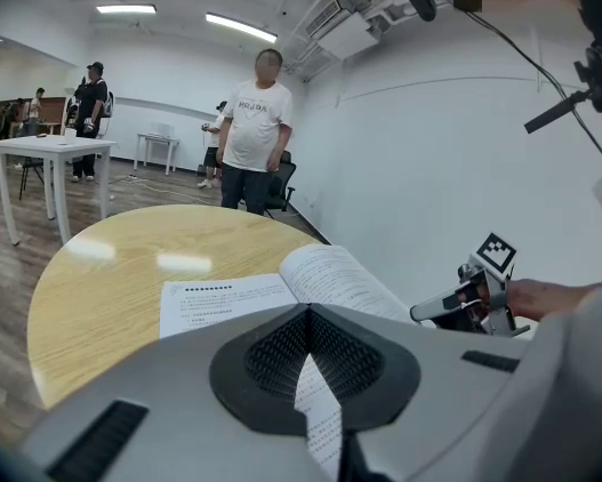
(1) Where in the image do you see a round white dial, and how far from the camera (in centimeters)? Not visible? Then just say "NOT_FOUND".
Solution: NOT_FOUND
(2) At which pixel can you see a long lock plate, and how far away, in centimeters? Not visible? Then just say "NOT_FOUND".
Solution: NOT_FOUND
